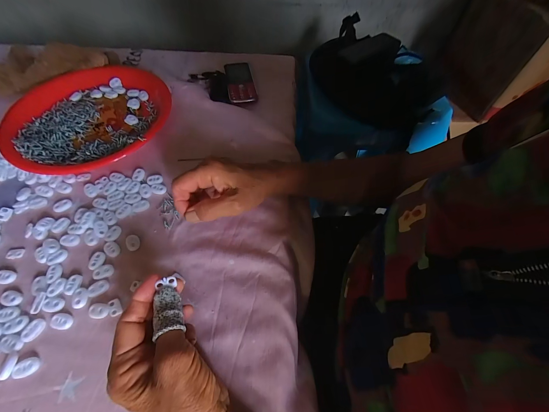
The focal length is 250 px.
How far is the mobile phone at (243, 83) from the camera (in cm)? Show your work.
Opposite edges: (238, 62), (244, 103)
Real size parallel to the image plane ≈ 7.9 cm
Size in pixels = √((244 − 238)² + (103 − 62)²) = 41 px
Depth = focal length × real size / size in pixels = 250 × 7.9 / 41 = 48.2 cm
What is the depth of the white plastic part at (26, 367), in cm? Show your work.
Opposite edges: (11, 375), (40, 360)
Real size parallel to the image plane ≈ 3.3 cm
Size in pixels = √((40 − 11)² + (375 − 360)²) = 33 px
Depth = focal length × real size / size in pixels = 250 × 3.3 / 33 = 25.0 cm
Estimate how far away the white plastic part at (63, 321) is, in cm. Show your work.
Opposite edges: (50, 321), (73, 321)
Real size parallel to the image plane ≈ 2.5 cm
Size in pixels = 73 − 50 = 23 px
Depth = focal length × real size / size in pixels = 250 × 2.5 / 23 = 27.2 cm
